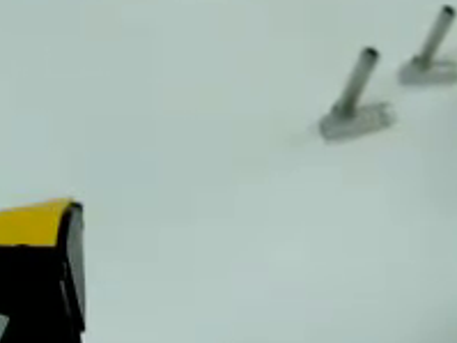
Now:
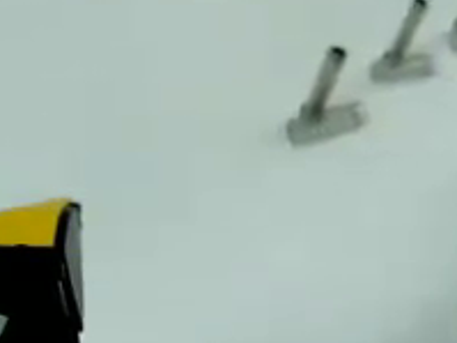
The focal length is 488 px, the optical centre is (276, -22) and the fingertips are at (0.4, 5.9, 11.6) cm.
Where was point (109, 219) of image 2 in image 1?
[127, 217]
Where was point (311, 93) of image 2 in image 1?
[343, 92]
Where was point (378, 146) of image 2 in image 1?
[402, 148]
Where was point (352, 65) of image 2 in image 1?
[382, 67]
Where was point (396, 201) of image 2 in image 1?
[418, 199]
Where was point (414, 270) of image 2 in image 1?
[433, 266]
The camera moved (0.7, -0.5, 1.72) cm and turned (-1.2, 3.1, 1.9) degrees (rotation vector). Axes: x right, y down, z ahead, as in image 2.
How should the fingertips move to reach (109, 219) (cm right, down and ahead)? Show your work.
Match in image 1: (127, 217)
Lens distortion: too large to triangulate
Depth by eye ≈ 22.1 cm
Right of the camera ≈ -8.7 cm
Down from the camera ≈ 12.5 cm
From the fingertips = (right, down, depth) − fingertips = (-8.7, 12.5, 22.1) − (0.4, 5.9, 11.6) = (-9.1, 6.6, 10.5) cm
Between the fingers? no
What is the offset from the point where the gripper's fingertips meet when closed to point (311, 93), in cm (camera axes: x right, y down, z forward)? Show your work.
Match in image 1: (343, 92)
Lens distortion: small
With the camera's turn undone = (343, 92) rotated by (1.2, -3.1, -1.9) degrees = (320, 79)
Disparity in y = 79 − 93 = -14 px
Pixels from centre = 79 − (-22) = 101 px
Depth = (focal length × move down − pixels from centre × move ahead) ÷ disparity = (488 × (-0.5) − 101 × 1.72) ÷ (-14) = (-244 − 173.72) ÷ (-14) = -417.72 ÷ (-14) = 29.8 cm
Right of the camera ≈ 2.2 cm
Down from the camera ≈ 7.2 cm
From the fingertips = (right, down, depth) − fingertips = (2.2, 7.2, 29.8) − (0.4, 5.9, 11.6) = (1.8, 1.3, 18.2) cm
Between the fingers? no
